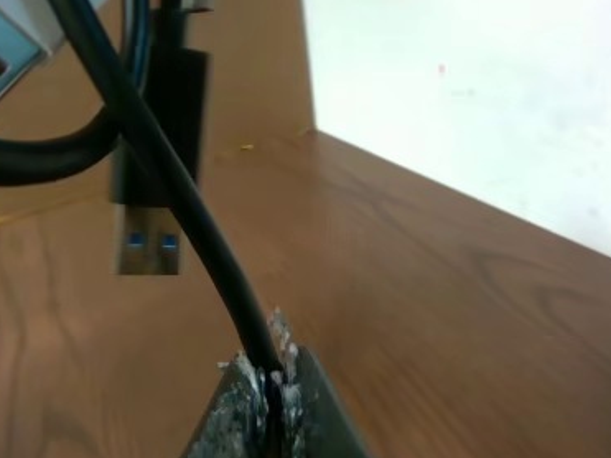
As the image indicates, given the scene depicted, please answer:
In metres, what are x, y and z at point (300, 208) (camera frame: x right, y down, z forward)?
(-0.009, -0.030, 0.772)

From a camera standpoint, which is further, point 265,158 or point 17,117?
point 265,158

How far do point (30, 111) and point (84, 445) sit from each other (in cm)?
57.2

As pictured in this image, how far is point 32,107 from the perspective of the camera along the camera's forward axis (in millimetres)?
798

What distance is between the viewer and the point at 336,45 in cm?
90.9

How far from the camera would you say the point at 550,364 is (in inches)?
18.61

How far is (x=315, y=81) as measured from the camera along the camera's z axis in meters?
1.016

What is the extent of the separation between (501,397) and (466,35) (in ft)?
1.422

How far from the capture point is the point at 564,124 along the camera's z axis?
1.938ft

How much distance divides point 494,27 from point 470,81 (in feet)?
0.249

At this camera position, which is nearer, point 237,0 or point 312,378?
point 312,378

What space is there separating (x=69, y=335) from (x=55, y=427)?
0.131 metres

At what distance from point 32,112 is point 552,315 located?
0.765 meters

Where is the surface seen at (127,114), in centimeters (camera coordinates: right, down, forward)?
(-3.1, -2.0, 8.9)

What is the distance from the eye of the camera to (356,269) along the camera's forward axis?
2.046ft

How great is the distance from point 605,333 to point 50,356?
532mm

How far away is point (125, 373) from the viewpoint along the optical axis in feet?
1.666

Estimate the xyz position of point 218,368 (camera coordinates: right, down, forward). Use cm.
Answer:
(-8.3, 13.1, 50.4)

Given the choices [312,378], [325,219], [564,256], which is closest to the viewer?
[312,378]

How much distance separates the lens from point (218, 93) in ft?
3.085

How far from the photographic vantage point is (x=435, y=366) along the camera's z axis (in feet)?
1.580

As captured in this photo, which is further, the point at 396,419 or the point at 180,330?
the point at 180,330

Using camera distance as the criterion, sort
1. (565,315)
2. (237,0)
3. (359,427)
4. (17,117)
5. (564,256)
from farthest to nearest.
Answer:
1. (237,0)
2. (17,117)
3. (564,256)
4. (565,315)
5. (359,427)
